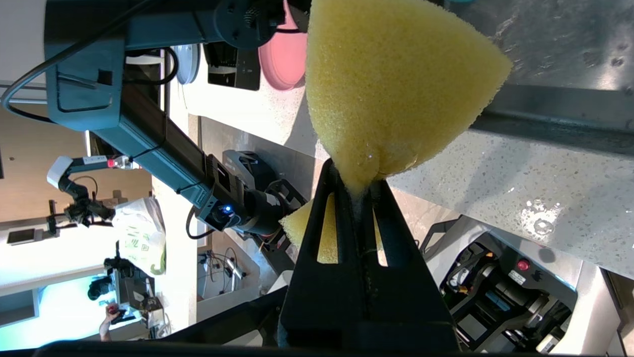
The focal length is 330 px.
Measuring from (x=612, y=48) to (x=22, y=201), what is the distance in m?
3.69

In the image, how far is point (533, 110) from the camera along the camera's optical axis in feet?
1.62

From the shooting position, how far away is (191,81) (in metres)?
1.05

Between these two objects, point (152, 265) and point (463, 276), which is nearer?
point (463, 276)

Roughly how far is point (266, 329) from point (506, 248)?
2.805 ft

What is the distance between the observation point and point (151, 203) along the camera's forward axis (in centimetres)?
159.2

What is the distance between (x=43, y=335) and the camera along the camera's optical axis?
3.92m

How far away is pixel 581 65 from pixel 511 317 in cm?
72.8

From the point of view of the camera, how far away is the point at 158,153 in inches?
17.03

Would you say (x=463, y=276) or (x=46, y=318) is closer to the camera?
(x=463, y=276)

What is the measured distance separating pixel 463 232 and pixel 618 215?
78.9cm

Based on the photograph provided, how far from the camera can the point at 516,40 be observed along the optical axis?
52.0cm

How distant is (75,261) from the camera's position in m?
3.04

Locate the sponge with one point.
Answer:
(394, 78)

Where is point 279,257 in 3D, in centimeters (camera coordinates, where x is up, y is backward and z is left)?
(-16.3, -66.9, 7.8)

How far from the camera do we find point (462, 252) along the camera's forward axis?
3.389ft

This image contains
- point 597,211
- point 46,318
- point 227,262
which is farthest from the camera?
point 46,318

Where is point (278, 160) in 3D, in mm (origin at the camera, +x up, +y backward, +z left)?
(130, -2305, 272)
